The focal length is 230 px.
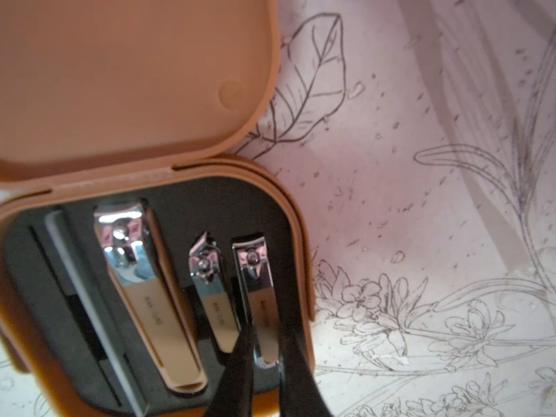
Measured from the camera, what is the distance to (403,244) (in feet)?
0.357

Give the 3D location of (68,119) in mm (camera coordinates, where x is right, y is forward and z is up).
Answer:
(-64, 68, 25)

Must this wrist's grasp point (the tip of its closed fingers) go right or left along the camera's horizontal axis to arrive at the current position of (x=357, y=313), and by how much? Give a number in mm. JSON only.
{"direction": "right", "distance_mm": 43}

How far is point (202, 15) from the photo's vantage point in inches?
2.63

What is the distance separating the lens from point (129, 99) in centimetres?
6.9

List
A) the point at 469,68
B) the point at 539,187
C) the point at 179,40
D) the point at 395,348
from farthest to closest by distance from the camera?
the point at 395,348 > the point at 539,187 > the point at 469,68 > the point at 179,40

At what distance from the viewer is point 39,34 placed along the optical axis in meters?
0.062

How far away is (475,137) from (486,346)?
0.112m

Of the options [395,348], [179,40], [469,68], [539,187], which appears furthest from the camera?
[395,348]

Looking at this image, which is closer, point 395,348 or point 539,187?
point 539,187

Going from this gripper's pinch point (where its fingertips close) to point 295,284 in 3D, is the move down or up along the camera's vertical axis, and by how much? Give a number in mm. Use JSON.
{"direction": "up", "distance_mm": 22}

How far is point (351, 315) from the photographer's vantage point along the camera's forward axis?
0.118 metres

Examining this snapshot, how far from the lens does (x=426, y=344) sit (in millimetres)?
131

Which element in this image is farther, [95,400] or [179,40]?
[95,400]

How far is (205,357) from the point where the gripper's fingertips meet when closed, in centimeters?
2.8

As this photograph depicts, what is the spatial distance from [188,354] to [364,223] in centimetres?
8.8

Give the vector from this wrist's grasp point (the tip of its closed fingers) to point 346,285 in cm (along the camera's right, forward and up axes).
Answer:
(3.6, 1.6, 1.5)

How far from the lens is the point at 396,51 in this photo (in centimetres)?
8.3

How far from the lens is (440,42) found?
0.276ft

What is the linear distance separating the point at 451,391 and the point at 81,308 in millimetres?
197

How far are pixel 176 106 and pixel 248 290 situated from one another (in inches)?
2.49

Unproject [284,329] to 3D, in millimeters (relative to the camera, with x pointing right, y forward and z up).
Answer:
(2, 88, -42)

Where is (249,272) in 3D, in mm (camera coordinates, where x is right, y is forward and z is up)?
(-11, 84, -21)

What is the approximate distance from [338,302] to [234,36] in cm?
10.9

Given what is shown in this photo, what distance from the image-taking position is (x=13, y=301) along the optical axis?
0.076 m

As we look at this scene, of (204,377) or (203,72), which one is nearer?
(203,72)

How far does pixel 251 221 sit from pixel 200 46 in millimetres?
53
